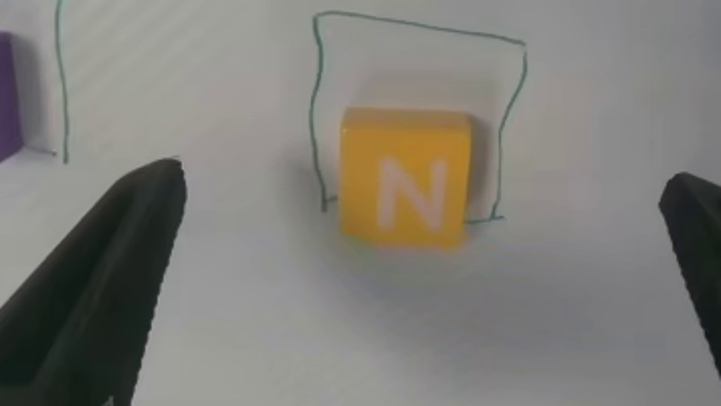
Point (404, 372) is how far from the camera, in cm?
Roughly 19.0 centimeters.
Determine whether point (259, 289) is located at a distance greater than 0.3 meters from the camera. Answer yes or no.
No.
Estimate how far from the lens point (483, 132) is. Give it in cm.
Roughly 16.2 centimeters.
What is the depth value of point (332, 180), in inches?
Roughly 6.6 inches.
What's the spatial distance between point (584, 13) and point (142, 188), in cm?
Roughly 10.5 centimeters.
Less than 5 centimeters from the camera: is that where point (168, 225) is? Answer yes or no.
No.
